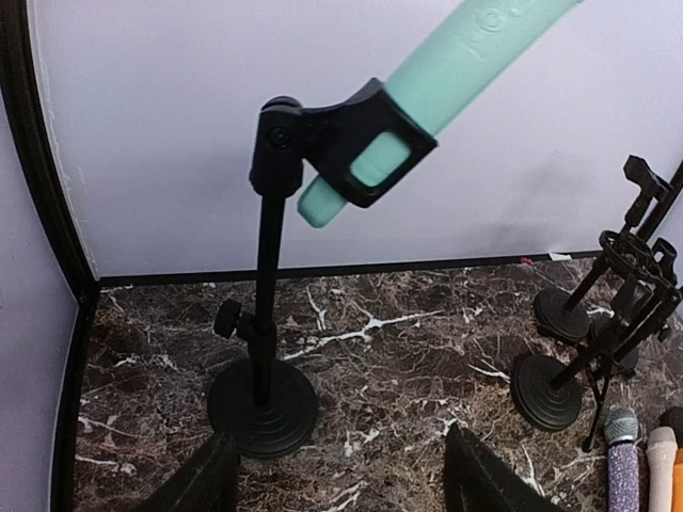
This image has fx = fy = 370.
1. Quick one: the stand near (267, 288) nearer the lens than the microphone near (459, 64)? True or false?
false
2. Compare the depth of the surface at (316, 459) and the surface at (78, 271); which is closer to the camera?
the surface at (316, 459)
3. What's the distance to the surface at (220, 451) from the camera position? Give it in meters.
0.083 meters
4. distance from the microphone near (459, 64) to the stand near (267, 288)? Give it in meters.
0.161 meters
